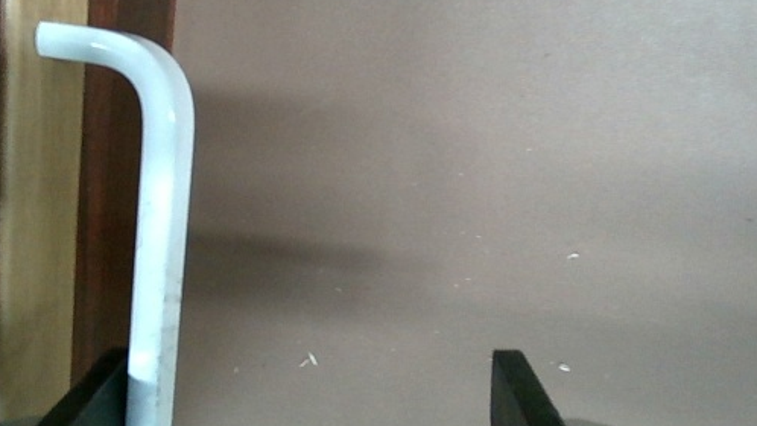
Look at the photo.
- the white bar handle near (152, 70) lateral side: left
